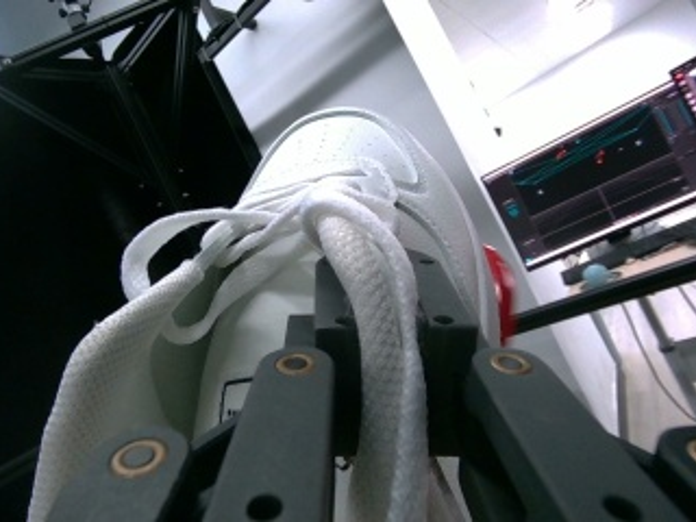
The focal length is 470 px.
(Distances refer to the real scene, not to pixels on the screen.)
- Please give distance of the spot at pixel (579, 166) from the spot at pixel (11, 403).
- roughly 1.70 m
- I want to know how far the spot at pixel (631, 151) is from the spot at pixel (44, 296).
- roughly 1.74 m
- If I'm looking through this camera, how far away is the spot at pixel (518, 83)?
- roughly 4.08 m
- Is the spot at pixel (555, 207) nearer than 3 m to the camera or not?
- yes
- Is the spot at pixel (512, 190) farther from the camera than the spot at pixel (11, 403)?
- yes
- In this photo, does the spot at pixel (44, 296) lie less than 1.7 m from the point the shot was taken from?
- yes
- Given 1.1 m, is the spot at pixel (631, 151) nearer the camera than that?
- no
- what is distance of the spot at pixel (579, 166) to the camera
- roughly 1.51 m
